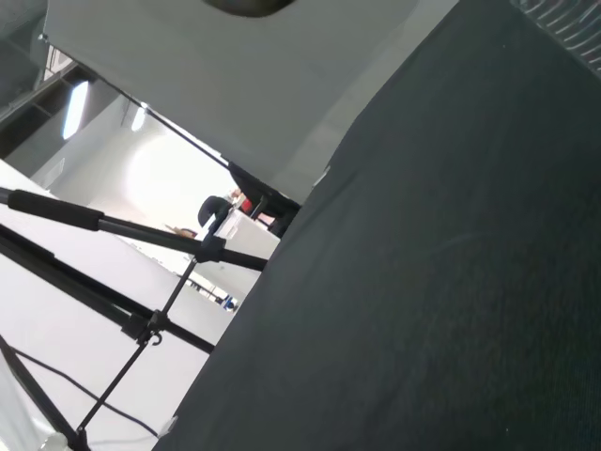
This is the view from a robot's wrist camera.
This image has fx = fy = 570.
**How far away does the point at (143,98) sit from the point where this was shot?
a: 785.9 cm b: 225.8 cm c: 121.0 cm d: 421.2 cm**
b: 225.8 cm

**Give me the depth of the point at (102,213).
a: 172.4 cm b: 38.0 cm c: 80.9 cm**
c: 80.9 cm

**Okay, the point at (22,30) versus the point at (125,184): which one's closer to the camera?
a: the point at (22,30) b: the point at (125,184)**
a: the point at (22,30)

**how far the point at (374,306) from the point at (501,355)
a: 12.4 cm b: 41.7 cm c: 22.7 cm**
a: 12.4 cm

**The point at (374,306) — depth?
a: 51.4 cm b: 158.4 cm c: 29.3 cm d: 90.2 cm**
c: 29.3 cm

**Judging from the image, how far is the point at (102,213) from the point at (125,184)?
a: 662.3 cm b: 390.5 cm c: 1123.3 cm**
a: 662.3 cm

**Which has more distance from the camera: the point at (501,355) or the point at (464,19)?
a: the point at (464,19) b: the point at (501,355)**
a: the point at (464,19)

